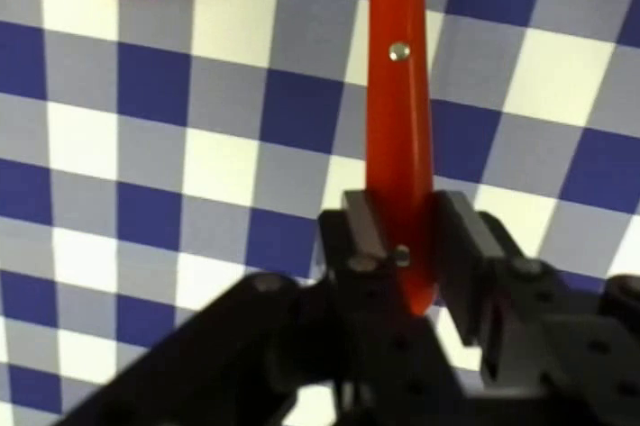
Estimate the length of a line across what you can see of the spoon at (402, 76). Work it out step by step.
True size ≈ 1.5 cm
Opposite edges: (367, 76), (428, 76)
Apparent size = 428 − 367 = 61 px
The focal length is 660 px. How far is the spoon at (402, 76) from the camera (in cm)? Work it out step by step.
Distance = focal length × true size / apparent size = 660 × 1.5 / 61 = 16.2 cm
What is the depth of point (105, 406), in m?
0.089
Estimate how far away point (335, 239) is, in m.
0.146
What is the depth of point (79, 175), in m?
0.390
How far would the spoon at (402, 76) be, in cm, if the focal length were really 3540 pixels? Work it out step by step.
Distance = focal length × true size / apparent size = 3540 × 1.5 / 61 = 87.0 cm
